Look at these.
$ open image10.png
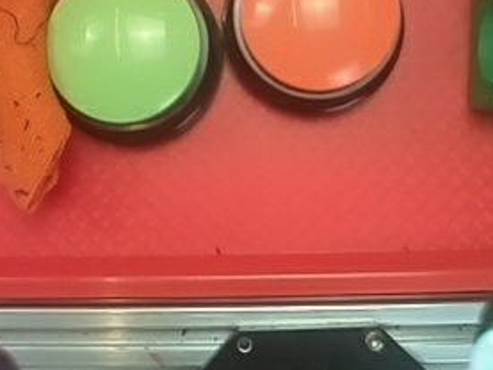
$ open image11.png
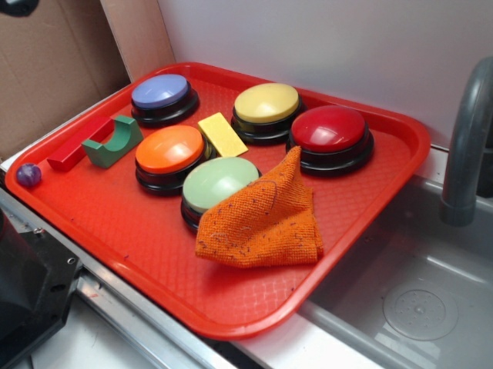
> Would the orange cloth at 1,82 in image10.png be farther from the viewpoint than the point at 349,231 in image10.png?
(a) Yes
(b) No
b
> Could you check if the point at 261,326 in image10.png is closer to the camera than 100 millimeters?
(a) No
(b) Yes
a
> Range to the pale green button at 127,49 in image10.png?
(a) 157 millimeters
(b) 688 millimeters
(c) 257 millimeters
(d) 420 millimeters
c
